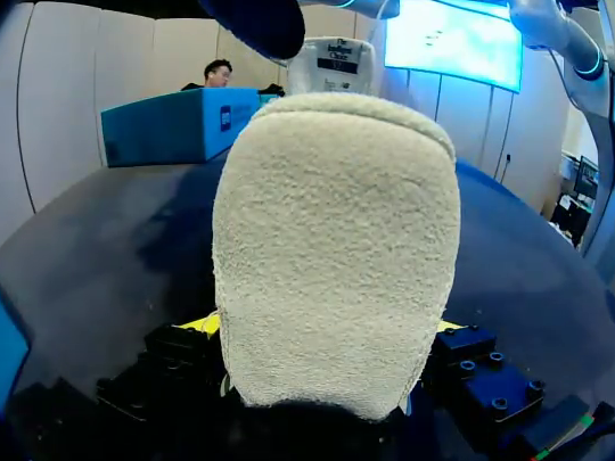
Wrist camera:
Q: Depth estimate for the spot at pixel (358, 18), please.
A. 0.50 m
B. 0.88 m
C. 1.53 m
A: C
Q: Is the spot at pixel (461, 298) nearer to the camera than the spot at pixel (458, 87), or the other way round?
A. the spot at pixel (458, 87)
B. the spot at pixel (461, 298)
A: B
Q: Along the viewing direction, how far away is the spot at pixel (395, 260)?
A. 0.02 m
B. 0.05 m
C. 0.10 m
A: B
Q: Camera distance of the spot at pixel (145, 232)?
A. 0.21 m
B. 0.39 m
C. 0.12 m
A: A
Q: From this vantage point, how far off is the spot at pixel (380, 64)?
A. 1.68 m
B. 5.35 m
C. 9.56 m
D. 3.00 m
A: A
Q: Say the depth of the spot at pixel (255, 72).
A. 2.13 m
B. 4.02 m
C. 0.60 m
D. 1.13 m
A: A
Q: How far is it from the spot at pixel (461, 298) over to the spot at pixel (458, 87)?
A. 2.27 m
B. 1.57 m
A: A
